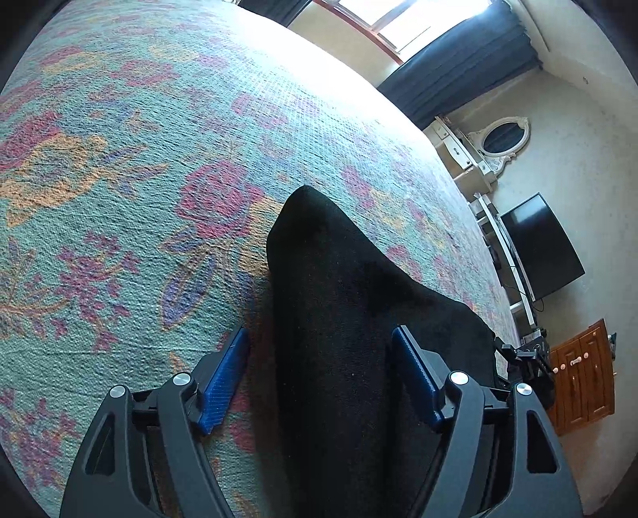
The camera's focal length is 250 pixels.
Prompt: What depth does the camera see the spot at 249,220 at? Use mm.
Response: 142 mm

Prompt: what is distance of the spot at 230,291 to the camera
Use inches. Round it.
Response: 5 in

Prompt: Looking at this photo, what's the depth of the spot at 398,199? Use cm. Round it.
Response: 33 cm

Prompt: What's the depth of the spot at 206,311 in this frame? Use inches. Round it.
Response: 4 in

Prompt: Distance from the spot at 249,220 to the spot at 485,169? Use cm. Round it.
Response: 254 cm

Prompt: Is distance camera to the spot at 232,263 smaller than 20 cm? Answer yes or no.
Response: Yes

